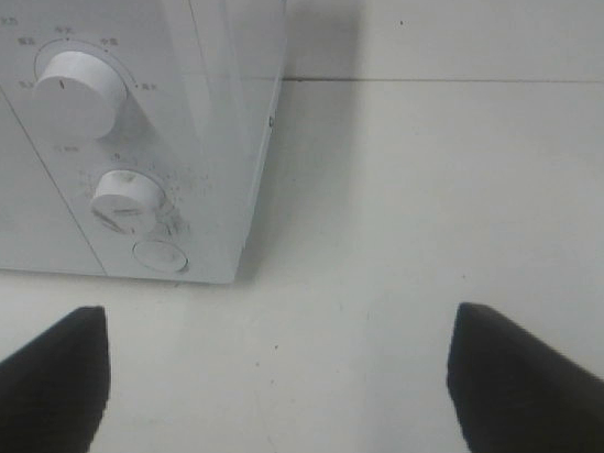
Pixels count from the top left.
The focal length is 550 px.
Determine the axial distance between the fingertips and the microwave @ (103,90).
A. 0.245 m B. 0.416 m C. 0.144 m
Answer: C. 0.144 m
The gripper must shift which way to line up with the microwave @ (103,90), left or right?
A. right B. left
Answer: B. left
